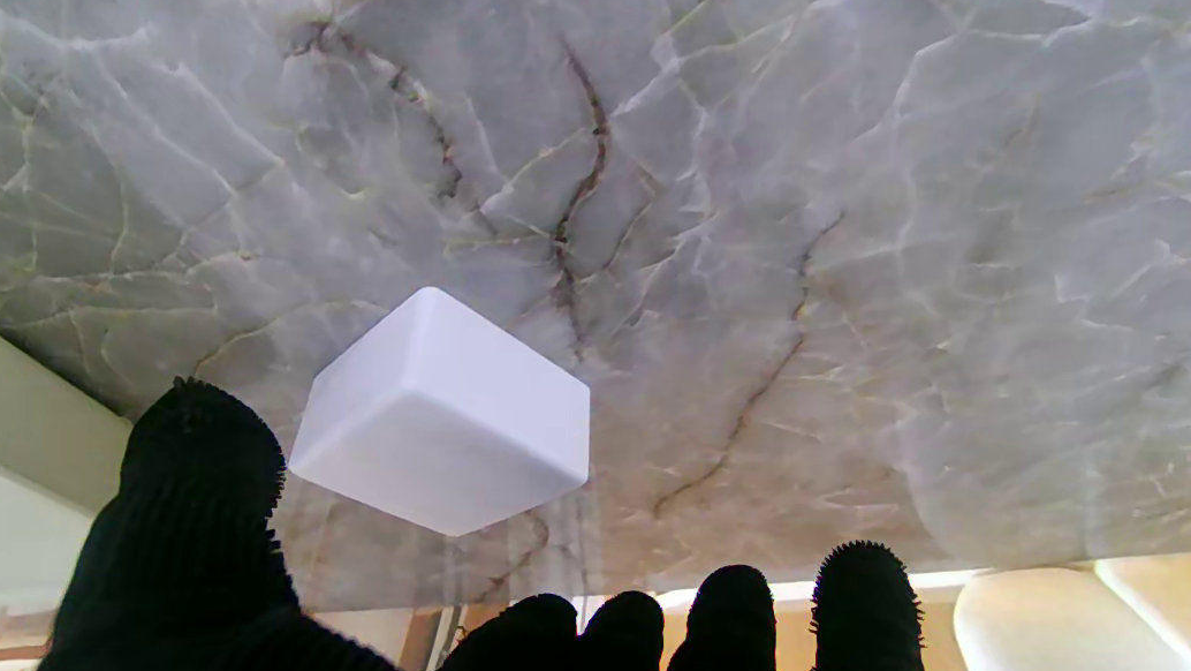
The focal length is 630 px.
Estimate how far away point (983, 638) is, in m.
0.258
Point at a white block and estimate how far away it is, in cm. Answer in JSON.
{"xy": [444, 413], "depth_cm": 14.3}
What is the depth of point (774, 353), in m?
0.164
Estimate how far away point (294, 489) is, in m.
0.238
